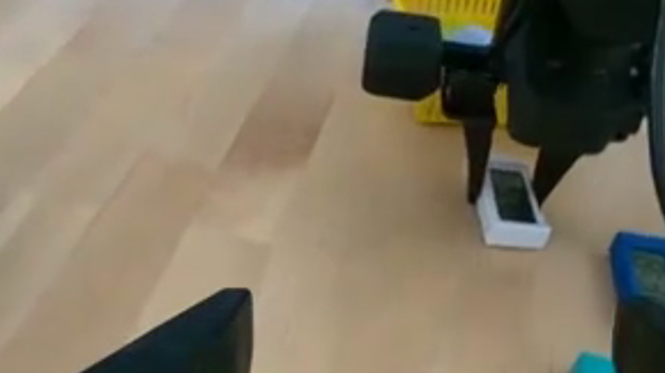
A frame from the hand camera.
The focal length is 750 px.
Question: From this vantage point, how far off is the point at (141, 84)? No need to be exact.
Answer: 497 mm

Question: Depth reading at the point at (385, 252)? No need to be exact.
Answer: 407 mm

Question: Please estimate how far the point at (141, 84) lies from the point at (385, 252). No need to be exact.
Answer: 207 mm

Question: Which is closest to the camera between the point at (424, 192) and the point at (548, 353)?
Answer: the point at (548, 353)

